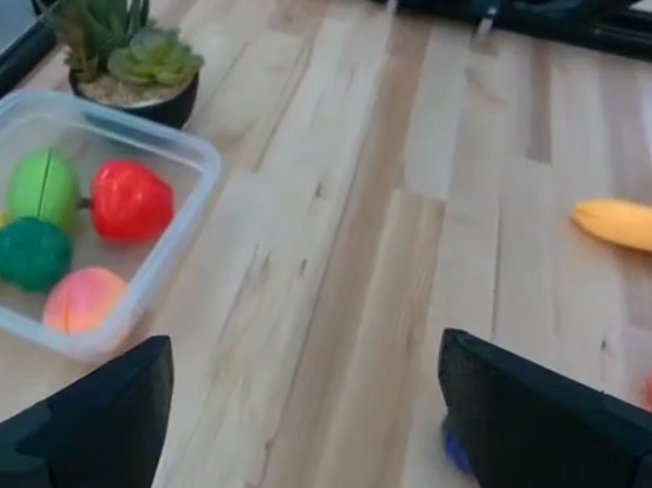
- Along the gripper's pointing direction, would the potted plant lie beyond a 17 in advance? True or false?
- false
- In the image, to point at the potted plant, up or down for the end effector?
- For the fingers to point right at the potted plant, the wrist-cam view says move up.
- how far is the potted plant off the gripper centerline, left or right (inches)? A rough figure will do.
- For the fingers to line up with the potted plant, the hand should shift 4 in left.
